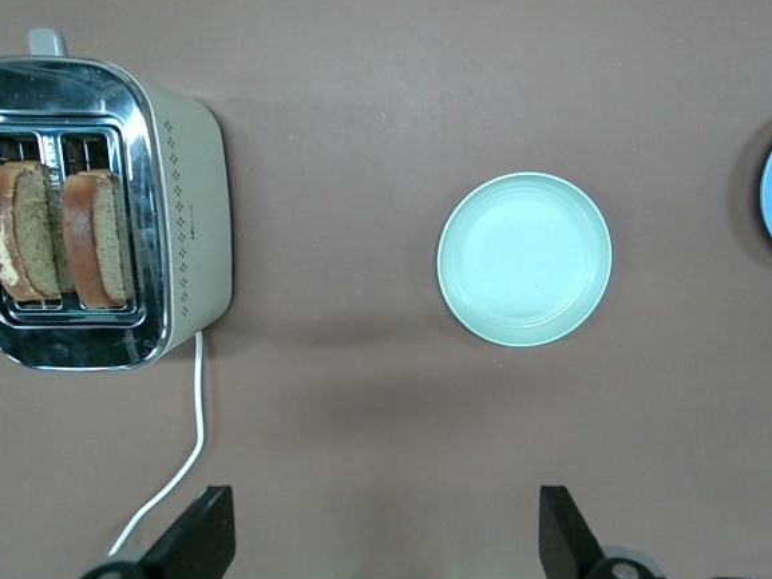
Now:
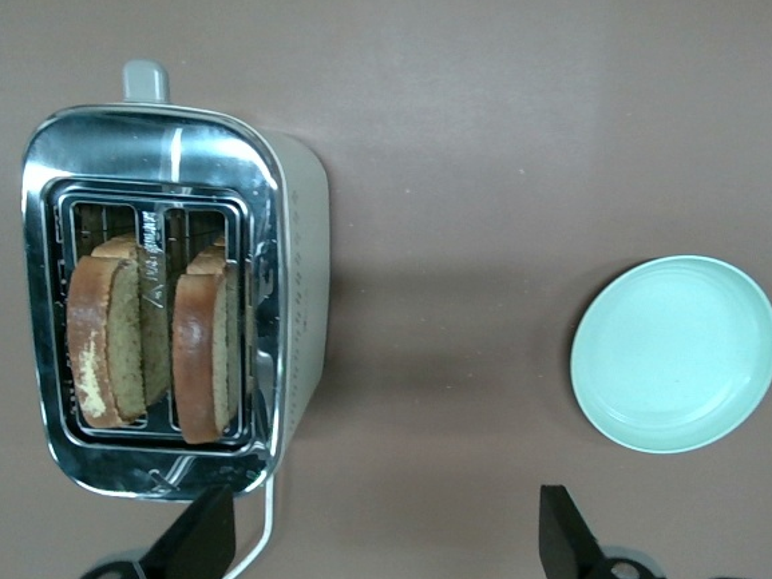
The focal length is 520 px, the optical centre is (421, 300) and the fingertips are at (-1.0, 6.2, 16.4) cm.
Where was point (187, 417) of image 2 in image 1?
[81, 281]
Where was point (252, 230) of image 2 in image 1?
[128, 148]
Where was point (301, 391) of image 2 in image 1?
[196, 291]
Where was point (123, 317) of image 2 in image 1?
[31, 213]
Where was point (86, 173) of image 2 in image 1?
out of view
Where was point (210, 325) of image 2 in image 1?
[91, 210]
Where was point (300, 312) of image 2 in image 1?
[183, 219]
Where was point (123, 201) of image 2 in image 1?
[28, 130]
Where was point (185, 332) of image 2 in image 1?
[71, 213]
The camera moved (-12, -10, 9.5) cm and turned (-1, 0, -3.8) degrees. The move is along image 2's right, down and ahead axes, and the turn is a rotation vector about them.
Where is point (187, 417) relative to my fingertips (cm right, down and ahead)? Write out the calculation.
Match in image 1: (81, 281)
Lens distortion: small
With the camera's turn undone = (81, 281) rotated by (1, 0, 3.8) degrees = (83, 249)
Shift in y = 249 − 417 = -168 px
Pixels from centre = 249 − 300 = -51 px
Depth = (focal length × move down − pixels from centre × move ahead) / shift = (520 × (-10) − (-51) × 9.5) / (-168) = (-5200 − (-484.5)) / (-168) = -4715.5 / (-168) = 28.1 cm
Right of the camera = (x − centre x) × depth / focal length = (187 − 421) × 28.1 / 520 = -12.6 cm
Down from the camera = (y − centre y) × depth / focal length = (417 − 300) × 28.1 / 520 = 6.3 cm
Offset = (right, down, depth) − fingertips = (-12.6, 6.3, 28.1) − (-1.0, 6.2, 16.4) = (-11.6, 0.1, 11.7) cm
Between the fingers? no
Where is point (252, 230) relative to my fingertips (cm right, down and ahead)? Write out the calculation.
Match in image 1: (128, 148)
Lens distortion: small
With the camera's turn undone = (128, 148) rotated by (1, 0, 3.8) degrees = (137, 119)
Shift in x = 137 − 252 = -115 px
Pixels from centre = 137 − 421 = -284 px
Depth = (focal length × move right − pixels from centre × move ahead) / shift = (520 × (-12) − (-284) × 9.5) / (-115) = (-6240 − (-2698)) / (-115) = -3542 / (-115) = 30.8 cm
Right of the camera = (x − centre x) × depth / focal length = (252 − 421) × 30.8 / 520 = -10.0 cm
Down from the camera = (y − centre y) × depth / focal length = (230 − 300) × 30.8 / 520 = -4.1 cm
Offset = (right, down, depth) − fingertips = (-10.0, -4.1, 30.8) − (-1.0, 6.2, 16.4) = (-9.0, -10.3, 14.4) cm
Between the fingers? no
